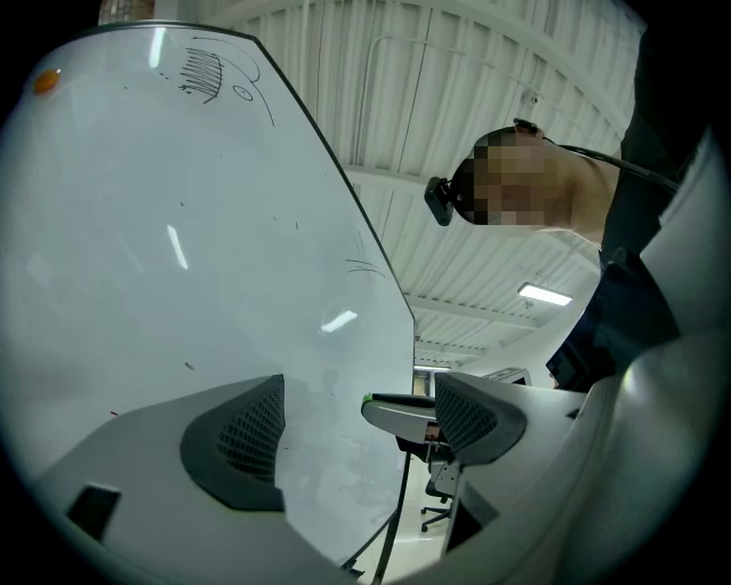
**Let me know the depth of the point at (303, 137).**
0.258 m.

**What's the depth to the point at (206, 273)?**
0.118 m.

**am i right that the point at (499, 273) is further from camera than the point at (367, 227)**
Yep.

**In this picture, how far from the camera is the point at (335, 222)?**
0.329 m.

